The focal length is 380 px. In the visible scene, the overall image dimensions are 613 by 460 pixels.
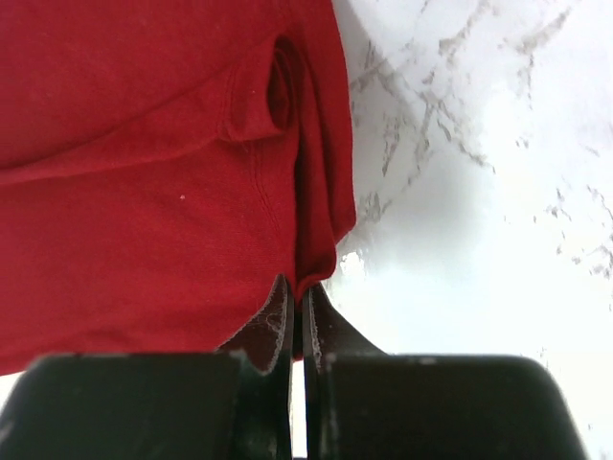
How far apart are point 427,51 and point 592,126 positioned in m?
0.065

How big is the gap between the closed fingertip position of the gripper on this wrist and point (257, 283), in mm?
36

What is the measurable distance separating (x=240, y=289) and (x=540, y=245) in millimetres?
135

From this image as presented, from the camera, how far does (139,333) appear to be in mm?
210

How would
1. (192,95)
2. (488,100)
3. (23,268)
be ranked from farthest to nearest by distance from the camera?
(23,268), (192,95), (488,100)

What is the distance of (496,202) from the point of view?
15.3 centimetres

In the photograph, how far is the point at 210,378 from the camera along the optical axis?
1.28 inches

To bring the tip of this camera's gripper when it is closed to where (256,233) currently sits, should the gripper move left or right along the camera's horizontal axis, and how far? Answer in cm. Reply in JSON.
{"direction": "left", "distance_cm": 2.0}

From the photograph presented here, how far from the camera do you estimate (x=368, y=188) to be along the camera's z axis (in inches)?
6.67

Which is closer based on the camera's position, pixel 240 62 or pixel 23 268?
pixel 240 62

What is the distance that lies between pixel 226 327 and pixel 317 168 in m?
0.096

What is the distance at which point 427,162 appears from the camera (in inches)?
6.17

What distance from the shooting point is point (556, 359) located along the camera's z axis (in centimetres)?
17.1

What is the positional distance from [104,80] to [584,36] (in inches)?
7.60

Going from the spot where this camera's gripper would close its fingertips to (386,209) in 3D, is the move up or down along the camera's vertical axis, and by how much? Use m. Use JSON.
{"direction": "up", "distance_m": 0.031}

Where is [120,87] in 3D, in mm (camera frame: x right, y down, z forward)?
(-86, -67, 173)

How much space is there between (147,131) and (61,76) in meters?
0.050

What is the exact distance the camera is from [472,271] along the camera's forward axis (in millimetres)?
168

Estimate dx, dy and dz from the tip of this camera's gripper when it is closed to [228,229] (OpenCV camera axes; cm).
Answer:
(-3.4, -2.1, 2.9)

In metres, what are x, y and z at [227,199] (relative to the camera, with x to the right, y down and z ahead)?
(-0.036, -0.014, 0.174)

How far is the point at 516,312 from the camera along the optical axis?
0.552ft

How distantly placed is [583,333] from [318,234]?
0.125m

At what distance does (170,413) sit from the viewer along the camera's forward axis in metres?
0.031

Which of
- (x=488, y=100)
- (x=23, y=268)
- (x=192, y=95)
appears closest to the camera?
(x=488, y=100)

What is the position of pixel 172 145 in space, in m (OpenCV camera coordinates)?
(-0.061, -0.039, 0.171)

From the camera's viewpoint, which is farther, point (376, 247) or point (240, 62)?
point (376, 247)
